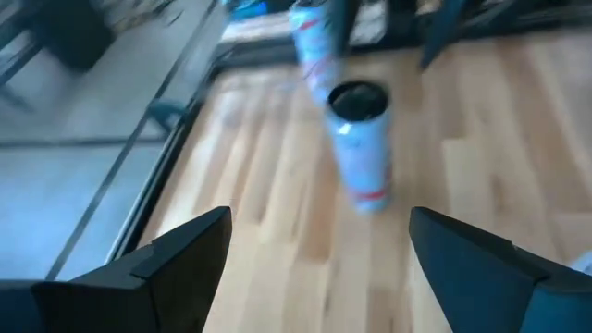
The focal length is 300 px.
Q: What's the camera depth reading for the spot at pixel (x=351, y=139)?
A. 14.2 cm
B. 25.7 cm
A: B.
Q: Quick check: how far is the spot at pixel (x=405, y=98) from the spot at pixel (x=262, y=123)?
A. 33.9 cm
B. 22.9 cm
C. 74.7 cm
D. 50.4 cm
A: B.
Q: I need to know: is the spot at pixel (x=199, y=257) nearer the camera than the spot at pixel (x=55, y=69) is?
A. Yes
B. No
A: A.
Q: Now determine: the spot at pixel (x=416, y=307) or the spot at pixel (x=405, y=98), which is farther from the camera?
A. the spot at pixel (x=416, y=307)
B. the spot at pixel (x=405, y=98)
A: B.
